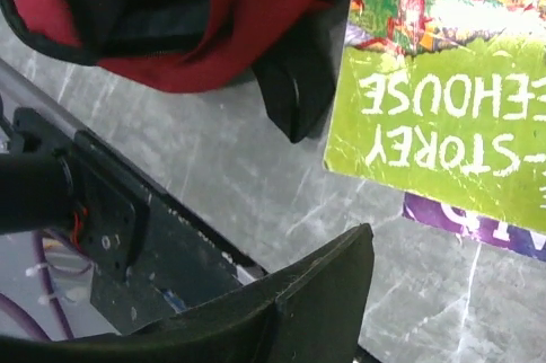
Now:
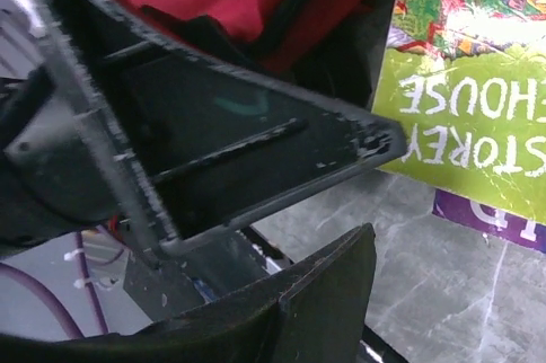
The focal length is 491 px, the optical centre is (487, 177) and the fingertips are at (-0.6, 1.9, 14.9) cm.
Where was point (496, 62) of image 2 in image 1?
[459, 58]
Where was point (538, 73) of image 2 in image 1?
[503, 68]
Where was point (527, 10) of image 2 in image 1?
[488, 2]
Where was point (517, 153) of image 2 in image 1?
[484, 152]
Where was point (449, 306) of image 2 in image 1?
[425, 308]
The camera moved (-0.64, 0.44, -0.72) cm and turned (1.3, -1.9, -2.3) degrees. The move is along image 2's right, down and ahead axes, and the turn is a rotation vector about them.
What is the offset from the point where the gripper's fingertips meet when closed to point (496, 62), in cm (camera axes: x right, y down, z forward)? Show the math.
In image 1: (459, 58)
Lens distortion: small
Without the rotation = (459, 58) rotated by (-1.3, 1.9, 2.3) degrees = (480, 69)
Shift in x = 480 − 496 = -16 px
Pixels from centre = 480 − 487 = -7 px
Depth = (focal length × move right − pixels from centre × move ahead) ÷ shift = (491 × (-0.64) − (-7) × (-0.72)) ÷ (-16) = (-314.24 − 5.04) ÷ (-16) = -319.28 ÷ (-16) = 20.0 cm
Right of the camera = (x − centre x) × depth ÷ focal length = (496 − 487) × 20.0 ÷ 491 = 0.4 cm
Down from the camera = (y − centre y) × depth ÷ focal length = (62 − 177) × 20.0 ÷ 491 = -4.7 cm
From the fingertips = (right, down, depth) − fingertips = (0.4, -4.7, 20.0) − (-0.6, 1.9, 14.9) = (1.0, -6.6, 5.1) cm
Would closing now pinch that exact spot? no
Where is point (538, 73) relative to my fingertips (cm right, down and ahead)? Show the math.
In image 1: (503, 68)
Lens distortion: small
Without the rotation = (503, 68) rotated by (-1.3, 1.9, 2.3) degrees = (523, 81)
Shift in x = 523 − 538 = -15 px
Pixels from centre = 523 − 487 = 36 px
Depth = (focal length × move right − pixels from centre × move ahead) ÷ shift = (491 × (-0.64) − 36 × (-0.72)) ÷ (-15) = (-314.24 − (-25.92)) ÷ (-15) = -288.32 ÷ (-15) = 19.2 cm
Right of the camera = (x − centre x) × depth ÷ focal length = (538 − 487) × 19.2 ÷ 491 = 2.0 cm
Down from the camera = (y − centre y) × depth ÷ focal length = (73 − 177) × 19.2 ÷ 491 = -4.1 cm
From the fingertips = (right, down, depth) − fingertips = (2.0, -4.1, 19.2) − (-0.6, 1.9, 14.9) = (2.6, -6.0, 4.3) cm
Would closing now pinch that exact spot? no
